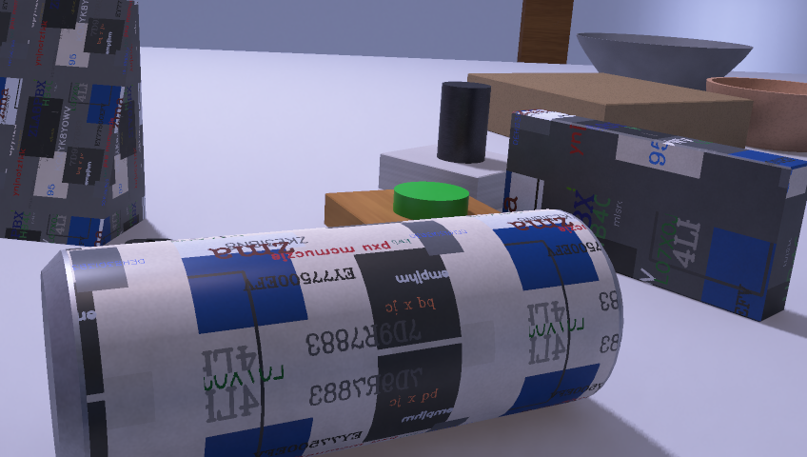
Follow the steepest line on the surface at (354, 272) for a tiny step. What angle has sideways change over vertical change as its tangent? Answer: 55°
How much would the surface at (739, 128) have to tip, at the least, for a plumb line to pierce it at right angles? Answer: 90°
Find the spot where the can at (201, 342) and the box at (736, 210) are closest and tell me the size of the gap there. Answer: 9.4 centimeters
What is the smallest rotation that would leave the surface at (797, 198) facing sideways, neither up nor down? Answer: 0°
